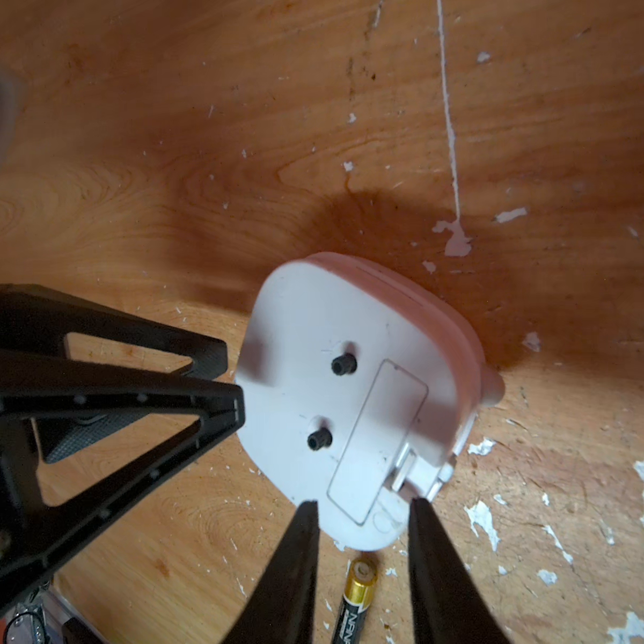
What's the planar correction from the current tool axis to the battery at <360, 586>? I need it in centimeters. 0.3 centimeters to the left and 9.5 centimeters down
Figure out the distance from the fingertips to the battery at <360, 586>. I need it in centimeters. 10.2 centimeters
